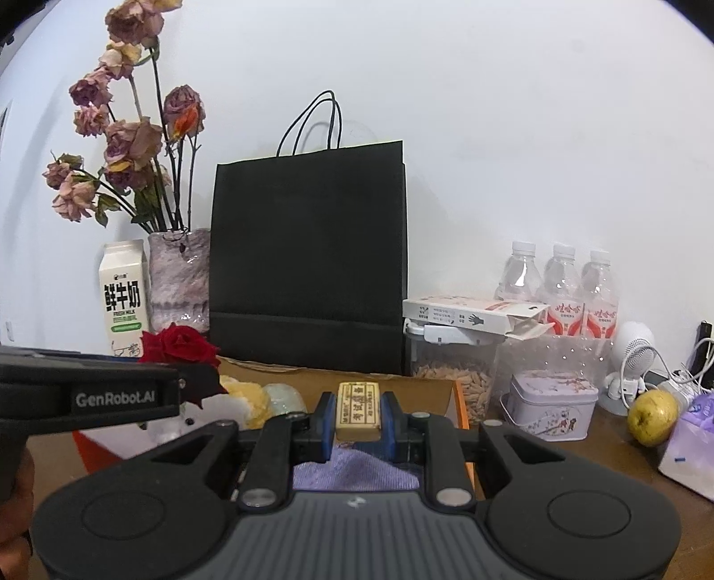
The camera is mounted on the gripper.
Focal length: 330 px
range to the black paper bag at <308, 263> = 367 mm
3D distance between the small block at <359, 411> and the worktop at <604, 450> = 345 mm
the worktop at <604, 450> vs the small block at <359, 411> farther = the worktop
